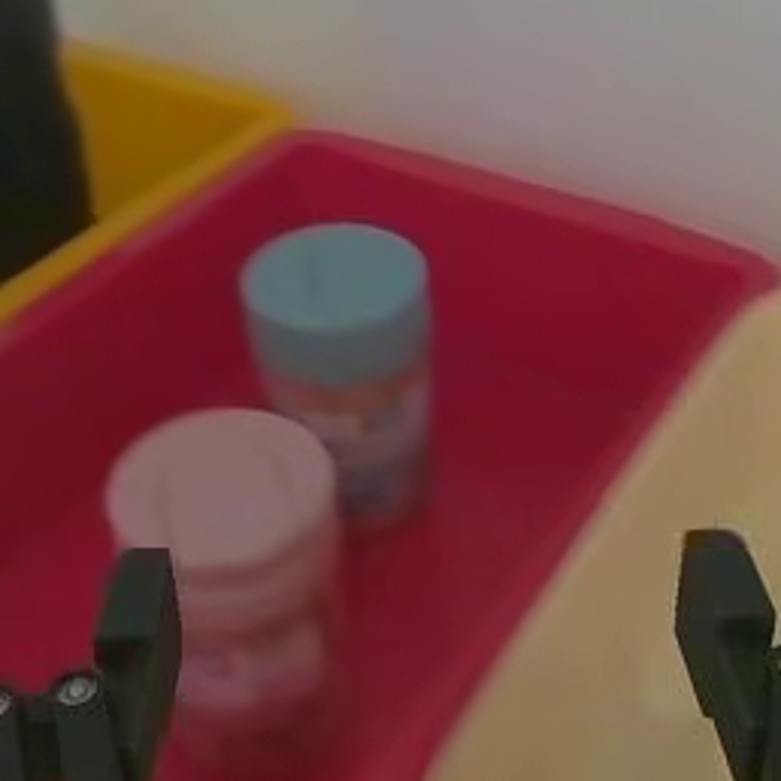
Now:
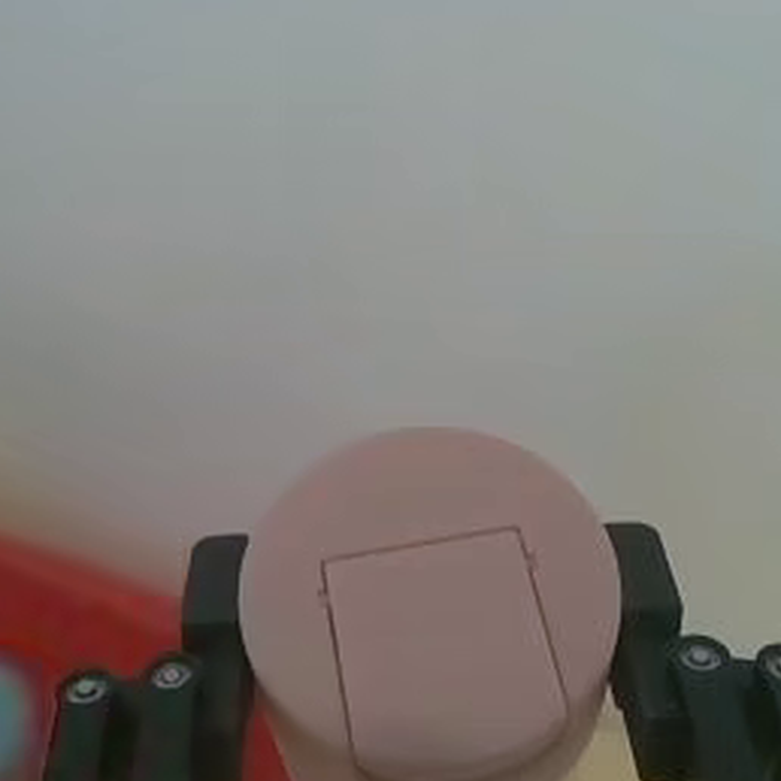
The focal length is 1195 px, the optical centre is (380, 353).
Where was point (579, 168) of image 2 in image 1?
out of view
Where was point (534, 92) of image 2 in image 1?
out of view
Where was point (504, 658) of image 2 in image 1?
out of view
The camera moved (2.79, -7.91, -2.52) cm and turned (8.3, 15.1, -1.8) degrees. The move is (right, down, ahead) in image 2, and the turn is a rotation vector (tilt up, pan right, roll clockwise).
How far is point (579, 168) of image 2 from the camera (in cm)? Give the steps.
Match in image 1: out of view, so can't triangulate
Depth ≈ 31.9 cm
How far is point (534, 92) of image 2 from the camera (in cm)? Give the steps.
Match in image 1: out of view, so can't triangulate
Depth ≈ 31.6 cm
